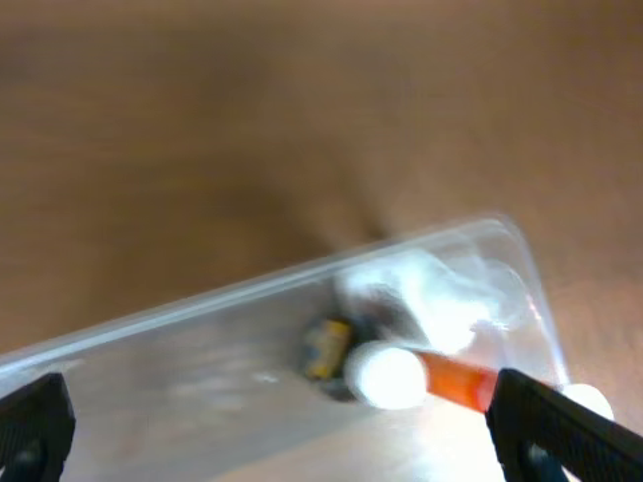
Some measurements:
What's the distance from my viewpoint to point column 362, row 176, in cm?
The depth is 34.4 cm.
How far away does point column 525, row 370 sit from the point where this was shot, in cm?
It's about 37.0 cm away.
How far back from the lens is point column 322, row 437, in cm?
Roughly 30.8 cm from the viewpoint.
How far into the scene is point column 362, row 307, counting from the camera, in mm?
The depth is 329 mm.
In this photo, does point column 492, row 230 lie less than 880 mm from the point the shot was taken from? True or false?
True
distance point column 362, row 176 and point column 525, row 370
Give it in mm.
approx 209 mm
